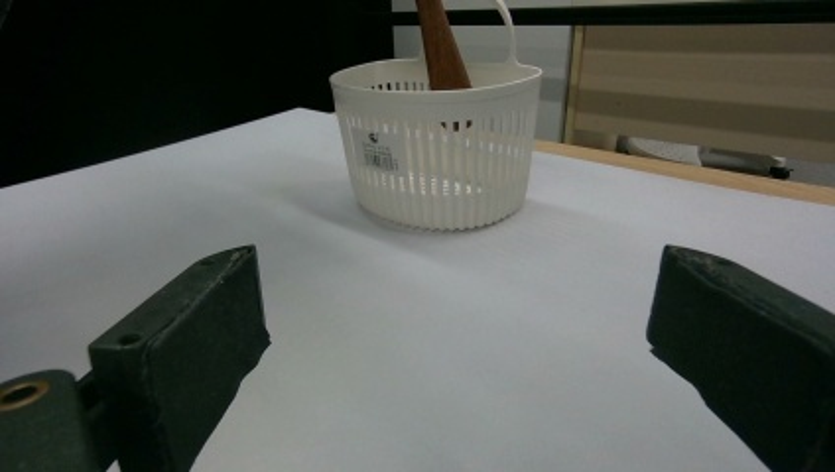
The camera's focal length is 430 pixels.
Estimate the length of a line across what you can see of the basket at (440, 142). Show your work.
Actual size: about 14.9 cm
Opposite edges: (351, 177), (539, 91)
Size in the image = sqrt((539 - 351)^2 + (177 - 91)^2) = 207 px
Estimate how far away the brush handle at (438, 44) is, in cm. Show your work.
Actual size: about 2.4 cm
Opposite edges: (423, 47), (456, 41)
Size in the image = sqrt((456 - 423)^2 + (47 - 41)^2) = 34 px
Depth = focal length * actual size / size in the image = 430 * 2.4 / 34 = 30.4 cm
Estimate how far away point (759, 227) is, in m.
0.291
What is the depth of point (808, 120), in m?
1.080
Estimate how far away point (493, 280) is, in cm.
25.8
